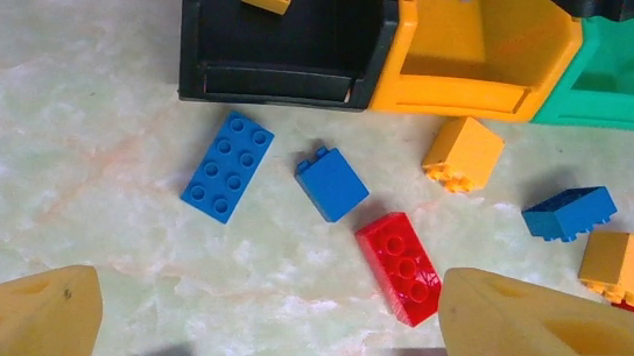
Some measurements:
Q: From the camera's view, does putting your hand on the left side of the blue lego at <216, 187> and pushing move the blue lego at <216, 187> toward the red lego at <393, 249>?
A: yes
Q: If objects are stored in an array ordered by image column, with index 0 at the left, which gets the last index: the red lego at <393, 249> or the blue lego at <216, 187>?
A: the red lego
